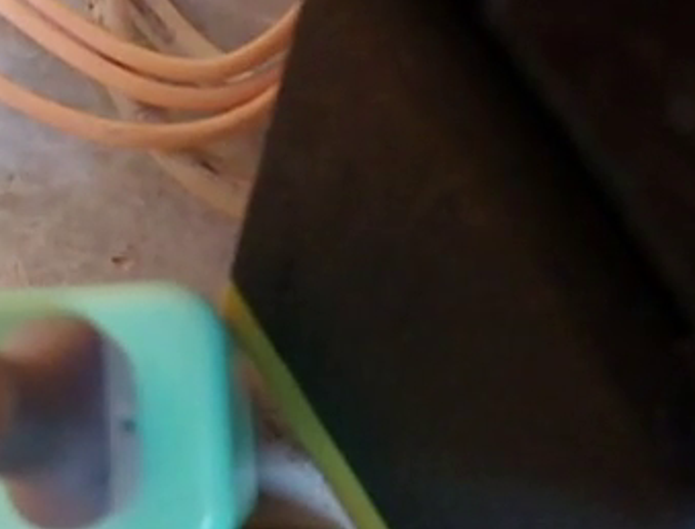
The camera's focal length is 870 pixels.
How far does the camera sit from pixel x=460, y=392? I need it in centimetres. 6.9 centimetres
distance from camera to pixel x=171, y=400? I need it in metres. 0.071 metres
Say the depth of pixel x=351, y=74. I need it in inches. 2.6 inches
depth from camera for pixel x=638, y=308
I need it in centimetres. 5.7 centimetres
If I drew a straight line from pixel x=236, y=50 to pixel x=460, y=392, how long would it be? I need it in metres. 0.099 metres
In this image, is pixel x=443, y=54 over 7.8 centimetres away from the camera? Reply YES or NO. NO
